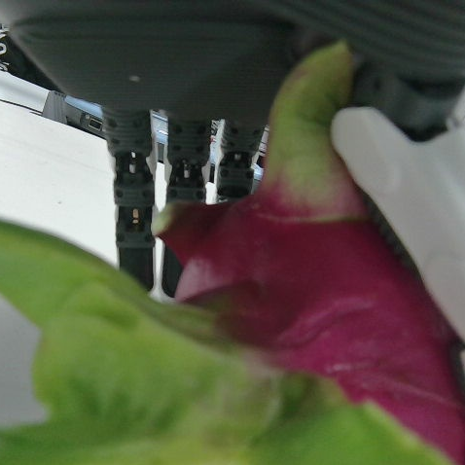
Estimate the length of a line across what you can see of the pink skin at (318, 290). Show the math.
True size ~ 7.5 cm
Endpoints: (173, 211), (450, 363)
Size in the image = sqrt((450 - 173)**2 + (363 - 211)**2) = 316 px
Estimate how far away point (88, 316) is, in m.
0.09
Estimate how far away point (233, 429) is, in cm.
8.7
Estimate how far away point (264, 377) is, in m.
0.09
